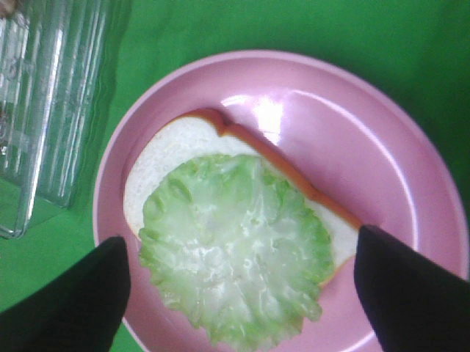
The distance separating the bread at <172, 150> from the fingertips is 12.1 cm.
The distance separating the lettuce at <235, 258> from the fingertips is 10.0 cm.
